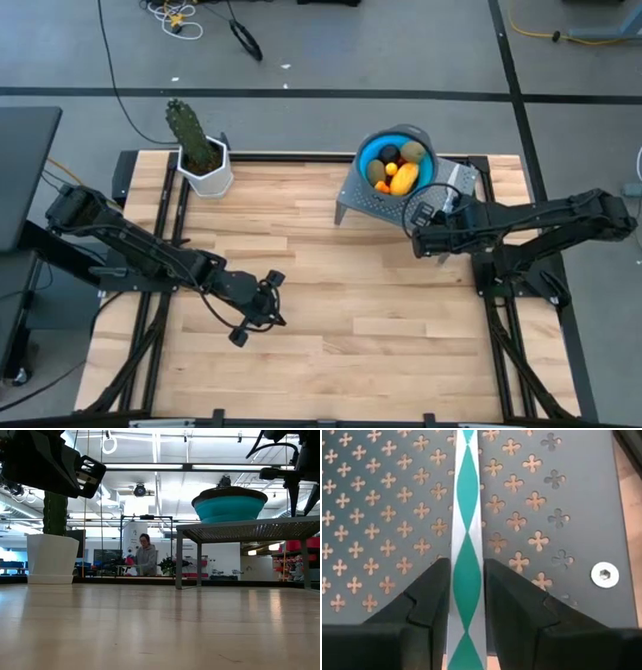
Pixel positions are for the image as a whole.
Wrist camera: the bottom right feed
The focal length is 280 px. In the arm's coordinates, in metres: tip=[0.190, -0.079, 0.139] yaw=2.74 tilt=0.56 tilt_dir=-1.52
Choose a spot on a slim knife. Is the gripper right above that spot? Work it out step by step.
Slim knife: at (463, 520)
Going straight down, the gripper lands at: (472, 568)
Gap right in the picture ≈ -0.003 m
Gap up in the picture ≈ 0.019 m
Picture right, in the arm's axes = (cos(yaw), sin(yaw)) = (cos(2.74), sin(2.74)) = (-0.920, 0.391)
Picture up, in the arm's axes = (-sin(yaw), cos(yaw)) = (-0.391, -0.920)
Move = gap right × picture right + gap up × picture up = -0.003 × (-0.920, 0.391) + 0.019 × (-0.391, -0.920) = (-0.005, -0.019) m
New position = tip + move = (0.190, -0.079) + (-0.005, -0.019) = (0.185, -0.098) m
Distance to move = √((-0.005)² + (-0.019)²) = 0.01965 m
Lined up (within 0.02 m)? 0.01965 < 0.02, so yes
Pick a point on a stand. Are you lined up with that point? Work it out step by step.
Stand: at (533, 476)
Going straight down, the gripper lands at: (472, 568)
Gap right in the picture ≈ 0.026 m
Gap up in the picture ≈ 0.037 m
Picture right, in the arm's axes = (cos(yaw), sin(yaw)) = (cos(2.74), sin(2.74)) = (-0.920, 0.391)
Picture up, in the arm's axes = (-sin(yaw), cos(yaw)) = (-0.391, -0.920)
Move = gap right × picture right + gap up × picture up = 0.026 × (-0.920, 0.391) + 0.037 × (-0.391, -0.920) = (-0.038, -0.024) m
New position = tip + move = (0.190, -0.079) + (-0.038, -0.024) = (0.152, -0.103) m
Distance to move = √((-0.038)² + (-0.024)²) = 0.045 m
Lined up (within 0.02 m)? 0.045 ≥ 0.02, so no
